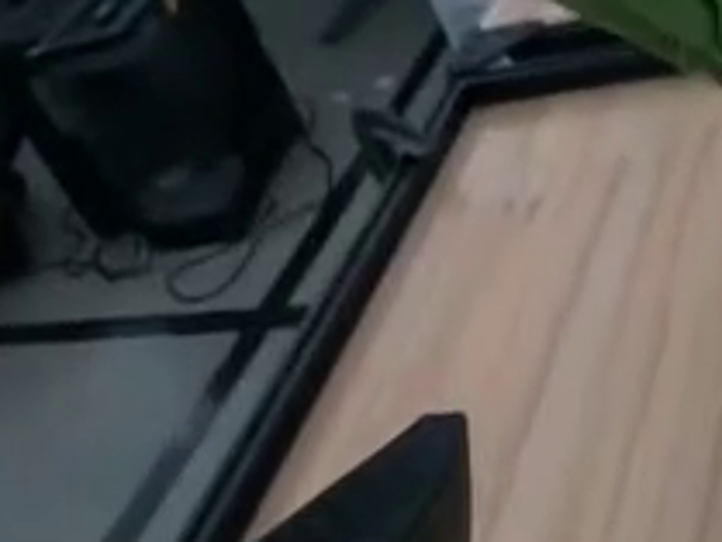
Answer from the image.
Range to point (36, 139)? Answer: 2.69 metres.
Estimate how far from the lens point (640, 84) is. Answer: 0.73 metres.
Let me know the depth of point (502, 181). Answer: 0.70 metres.
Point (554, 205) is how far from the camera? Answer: 0.66 metres.
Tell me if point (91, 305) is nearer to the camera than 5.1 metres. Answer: Yes.
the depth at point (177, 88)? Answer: 2.47 metres.
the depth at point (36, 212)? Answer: 3.15 metres.
